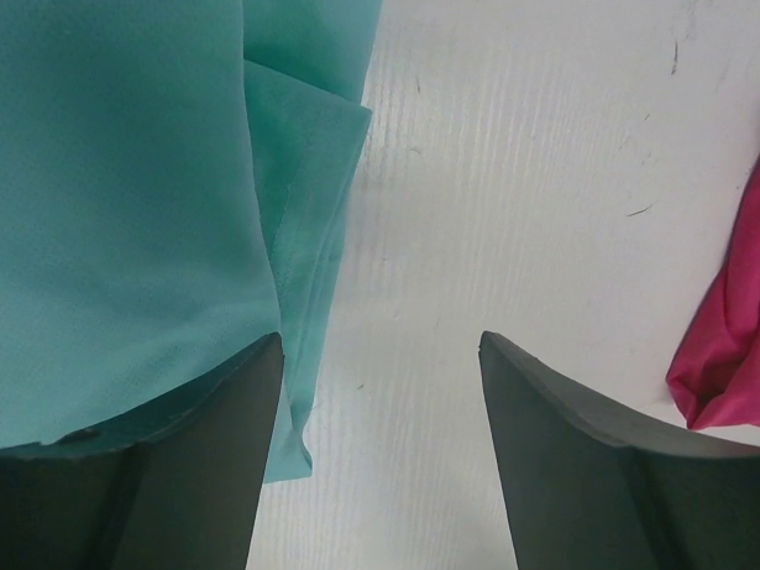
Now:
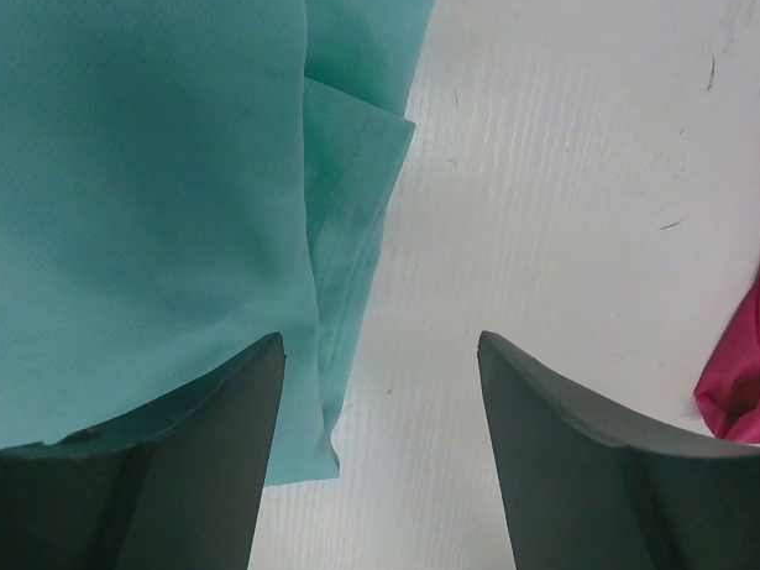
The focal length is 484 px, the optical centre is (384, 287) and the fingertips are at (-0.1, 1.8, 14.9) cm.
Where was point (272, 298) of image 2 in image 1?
[229, 296]
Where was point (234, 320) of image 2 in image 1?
[189, 320]
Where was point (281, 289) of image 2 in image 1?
[237, 286]
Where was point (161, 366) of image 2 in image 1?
[111, 372]
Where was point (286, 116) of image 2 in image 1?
[227, 104]
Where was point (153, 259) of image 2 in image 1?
[97, 259]
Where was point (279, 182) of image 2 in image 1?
[231, 173]
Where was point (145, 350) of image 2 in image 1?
[93, 355]
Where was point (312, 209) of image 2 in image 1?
[268, 202]
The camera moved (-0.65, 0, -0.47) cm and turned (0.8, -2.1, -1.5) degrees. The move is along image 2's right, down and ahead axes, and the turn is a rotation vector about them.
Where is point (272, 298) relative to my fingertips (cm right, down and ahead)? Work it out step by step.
Match in image 1: (229, 296)
Lens distortion: small
Corrected for the turn = (229, 296) rotated by (-0.8, 2.1, 1.5) degrees = (248, 299)
Shift in x = 248 − 272 = -24 px
Pixels from centre = 248 − 384 = -136 px
Depth = (focal length × move right − pixels from centre × move ahead) / shift = (484 × (-0.65) − (-136) × (-0.47)) / (-24) = (-314.6 − 63.92) / (-24) = -378.52 / (-24) = 15.8 cm
Right of the camera = (x − centre x) × depth / focal length = (272 − 384) × 15.8 / 484 = -3.7 cm
Down from the camera = (y − centre y) × depth / focal length = (298 − 287) × 15.8 / 484 = 0.4 cm
Offset = (right, down, depth) − fingertips = (-3.7, 0.4, 15.8) − (-0.1, 1.8, 14.9) = (-3.6, -1.4, 0.9) cm
Is that point where the fingertips would close? no
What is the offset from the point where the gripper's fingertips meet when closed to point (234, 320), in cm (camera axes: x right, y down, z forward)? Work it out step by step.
Match in image 1: (189, 320)
Lens distortion: small
Corrected for the turn = (189, 320) rotated by (-0.8, 2.1, 1.5) degrees = (208, 321)
Shift in x = 208 − 234 = -26 px
Pixels from centre = 208 − 384 = -176 px
Depth = (focal length × move right − pixels from centre × move ahead) / shift = (484 × (-0.65) − (-176) × (-0.47)) / (-26) = (-314.6 − 82.72) / (-26) = -397.32 / (-26) = 15.3 cm
Right of the camera = (x − centre x) × depth / focal length = (234 − 384) × 15.3 / 484 = -4.7 cm
Down from the camera = (y − centre y) × depth / focal length = (320 − 287) × 15.3 / 484 = 1.0 cm
Offset = (right, down, depth) − fingertips = (-4.7, 1.0, 15.3) − (-0.1, 1.8, 14.9) = (-4.6, -0.8, 0.4) cm
Is that point where the fingertips would close? maybe
